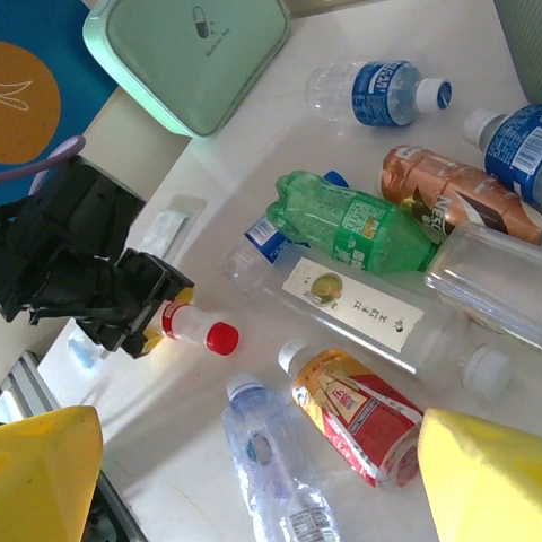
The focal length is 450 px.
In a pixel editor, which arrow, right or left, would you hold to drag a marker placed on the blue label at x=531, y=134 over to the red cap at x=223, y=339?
Left
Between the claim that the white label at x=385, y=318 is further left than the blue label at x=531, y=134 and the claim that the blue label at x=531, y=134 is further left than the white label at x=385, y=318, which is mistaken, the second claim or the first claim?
The second claim
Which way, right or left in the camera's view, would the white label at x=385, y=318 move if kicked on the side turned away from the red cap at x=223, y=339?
Left
